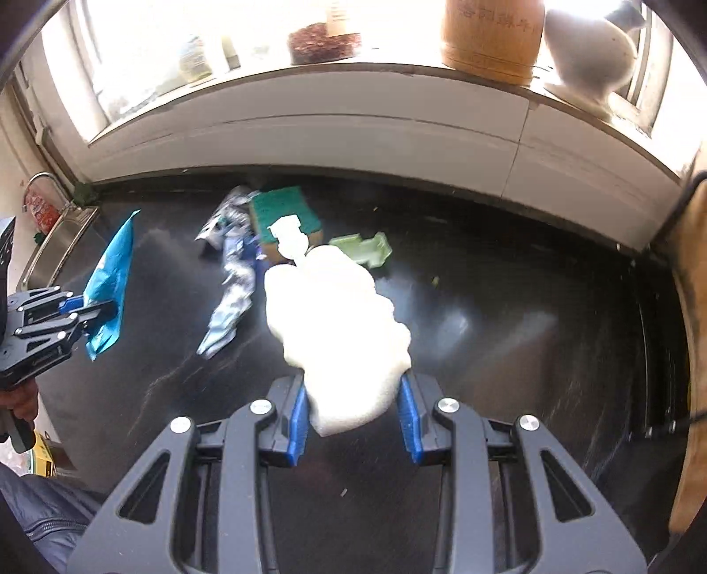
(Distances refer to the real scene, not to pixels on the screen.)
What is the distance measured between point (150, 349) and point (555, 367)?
42.5cm

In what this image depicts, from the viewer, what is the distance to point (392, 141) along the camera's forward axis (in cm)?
24.7

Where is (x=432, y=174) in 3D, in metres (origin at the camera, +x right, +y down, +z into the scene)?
(0.083, -0.123, 0.265)

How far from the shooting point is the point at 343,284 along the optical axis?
0.12 m

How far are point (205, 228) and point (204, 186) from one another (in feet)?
0.43

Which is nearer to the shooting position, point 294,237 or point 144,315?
point 294,237

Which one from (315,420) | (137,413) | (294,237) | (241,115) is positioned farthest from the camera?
(241,115)

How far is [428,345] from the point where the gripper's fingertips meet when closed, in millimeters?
113

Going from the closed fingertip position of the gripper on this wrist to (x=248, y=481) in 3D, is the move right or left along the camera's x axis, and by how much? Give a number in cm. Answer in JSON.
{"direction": "left", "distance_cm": 2.5}

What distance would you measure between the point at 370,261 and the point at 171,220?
0.34 m

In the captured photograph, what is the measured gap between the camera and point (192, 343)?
24.2cm

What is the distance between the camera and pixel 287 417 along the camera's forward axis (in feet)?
0.24

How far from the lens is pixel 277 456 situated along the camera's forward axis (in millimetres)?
62

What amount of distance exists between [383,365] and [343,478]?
142 millimetres

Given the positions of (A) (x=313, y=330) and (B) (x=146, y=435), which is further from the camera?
(B) (x=146, y=435)

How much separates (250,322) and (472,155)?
274mm

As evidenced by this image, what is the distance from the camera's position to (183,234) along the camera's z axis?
332mm

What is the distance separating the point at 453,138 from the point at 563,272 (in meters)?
0.19

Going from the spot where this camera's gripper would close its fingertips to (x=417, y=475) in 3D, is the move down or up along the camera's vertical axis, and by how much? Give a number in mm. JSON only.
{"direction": "down", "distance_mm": 107}

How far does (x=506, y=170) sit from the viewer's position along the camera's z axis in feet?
0.73

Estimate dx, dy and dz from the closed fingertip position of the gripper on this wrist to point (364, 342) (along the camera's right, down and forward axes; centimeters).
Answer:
(0.3, -1.6, -2.8)

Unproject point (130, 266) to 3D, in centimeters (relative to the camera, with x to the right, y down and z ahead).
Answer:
(-34.9, -3.4, 31.5)

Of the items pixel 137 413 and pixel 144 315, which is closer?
pixel 137 413

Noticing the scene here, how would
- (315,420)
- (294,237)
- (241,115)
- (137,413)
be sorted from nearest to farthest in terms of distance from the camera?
1. (315,420)
2. (294,237)
3. (137,413)
4. (241,115)

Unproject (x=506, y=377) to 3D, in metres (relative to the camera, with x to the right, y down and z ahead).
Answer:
(0.131, 0.076, 0.200)

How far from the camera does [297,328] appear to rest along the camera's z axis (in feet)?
0.35

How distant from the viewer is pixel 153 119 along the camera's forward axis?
0.28 metres
